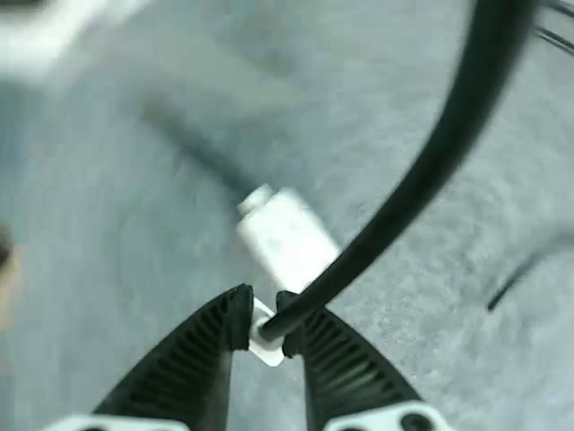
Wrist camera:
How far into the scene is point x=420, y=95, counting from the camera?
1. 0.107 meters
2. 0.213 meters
2.
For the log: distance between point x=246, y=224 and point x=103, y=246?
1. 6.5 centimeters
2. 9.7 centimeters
1.
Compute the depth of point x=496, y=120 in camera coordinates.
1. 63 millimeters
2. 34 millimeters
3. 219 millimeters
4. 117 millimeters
3.
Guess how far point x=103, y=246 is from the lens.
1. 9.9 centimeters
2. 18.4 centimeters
2.
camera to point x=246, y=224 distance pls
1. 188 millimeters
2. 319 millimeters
1.
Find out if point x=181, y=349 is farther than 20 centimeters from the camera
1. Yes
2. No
2.
